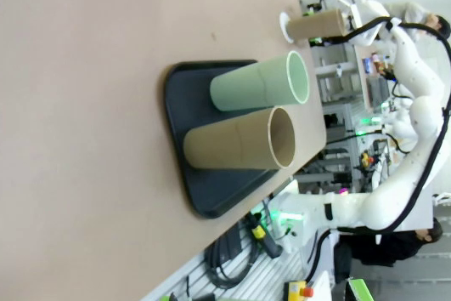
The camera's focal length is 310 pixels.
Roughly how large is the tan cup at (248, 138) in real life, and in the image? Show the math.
Actual span ≈ 16.7 cm
Edge pixels: (185, 138), (295, 138)
Span in pixels = 295 − 185 = 110 px
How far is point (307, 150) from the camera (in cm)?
91.9
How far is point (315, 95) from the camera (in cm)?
102.7
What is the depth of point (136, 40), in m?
0.397
